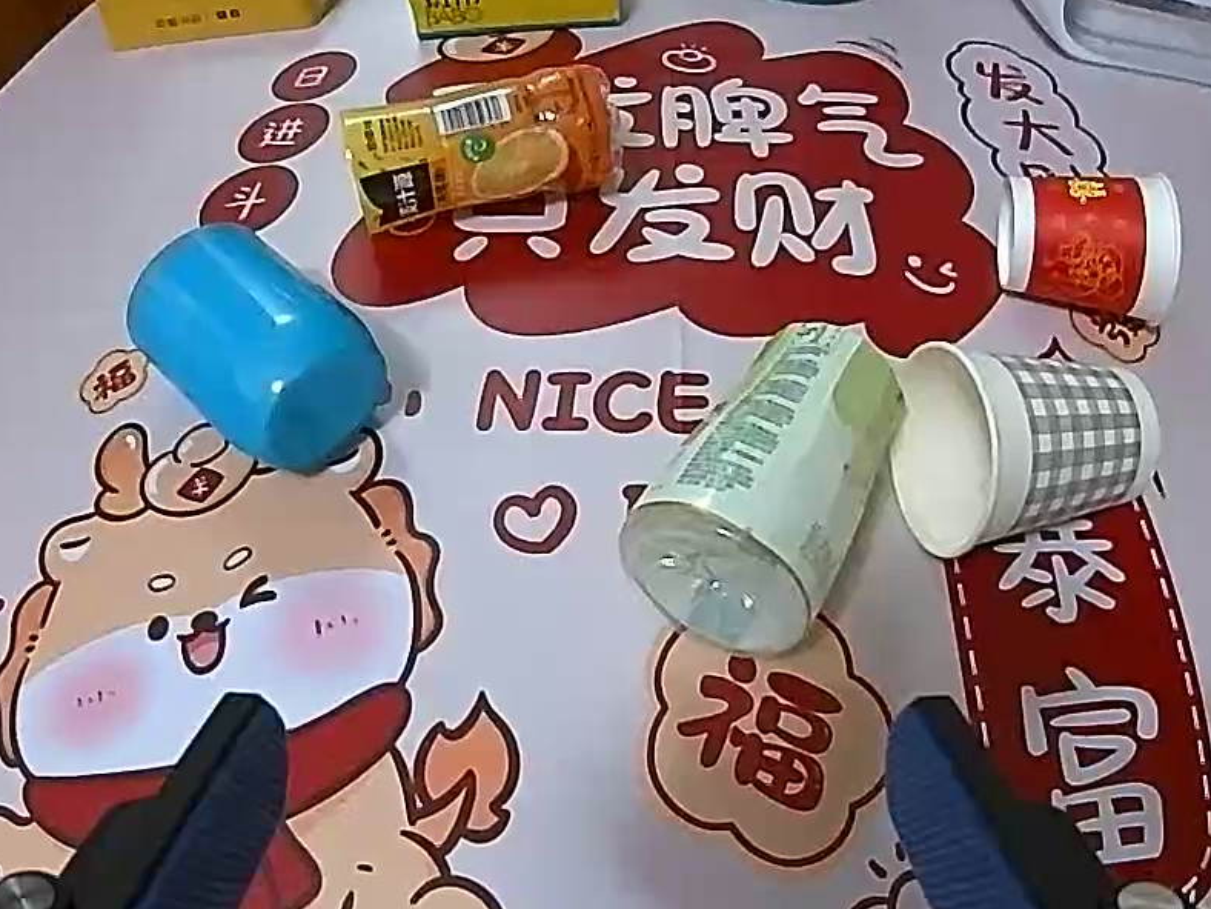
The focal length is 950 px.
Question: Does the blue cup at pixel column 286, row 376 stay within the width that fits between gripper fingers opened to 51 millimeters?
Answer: No

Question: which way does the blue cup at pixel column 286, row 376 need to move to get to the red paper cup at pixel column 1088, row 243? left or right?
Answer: Right

